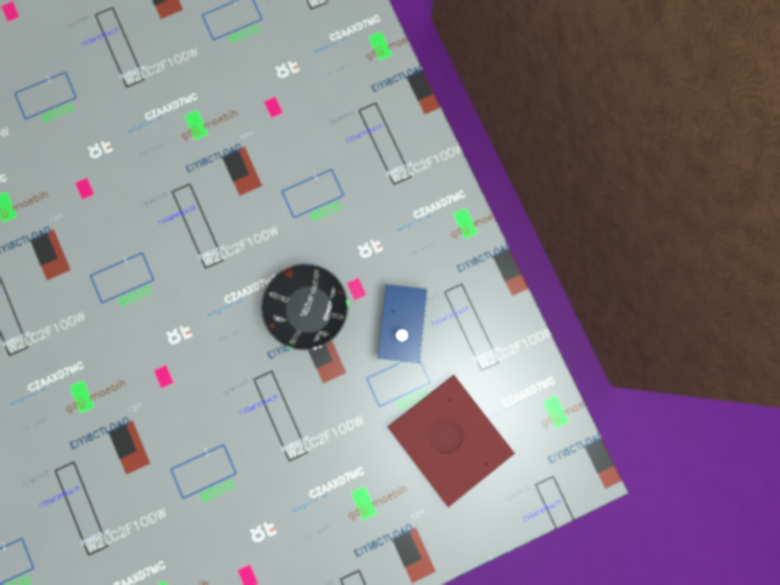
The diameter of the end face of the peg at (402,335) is 1.4 cm.
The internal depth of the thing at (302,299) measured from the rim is 5.1 cm.
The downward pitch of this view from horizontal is 84 degrees.
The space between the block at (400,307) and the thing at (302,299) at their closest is 5.1 cm.
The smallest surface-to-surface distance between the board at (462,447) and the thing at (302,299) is 15.3 cm.
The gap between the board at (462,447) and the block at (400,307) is 4.6 cm.
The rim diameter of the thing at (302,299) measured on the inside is 12.0 cm.
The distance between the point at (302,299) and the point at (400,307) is 15.1 cm.
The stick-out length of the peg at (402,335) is 2.7 cm.
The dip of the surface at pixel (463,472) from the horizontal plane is 0 degrees.
